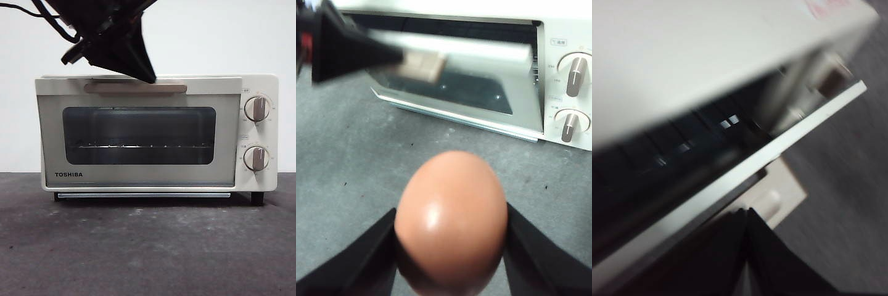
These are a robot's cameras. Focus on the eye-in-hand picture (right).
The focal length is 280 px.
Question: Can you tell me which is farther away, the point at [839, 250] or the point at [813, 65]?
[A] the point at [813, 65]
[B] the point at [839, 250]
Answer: B

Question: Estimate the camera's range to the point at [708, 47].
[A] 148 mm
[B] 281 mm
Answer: A

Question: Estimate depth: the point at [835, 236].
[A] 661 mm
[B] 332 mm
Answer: B

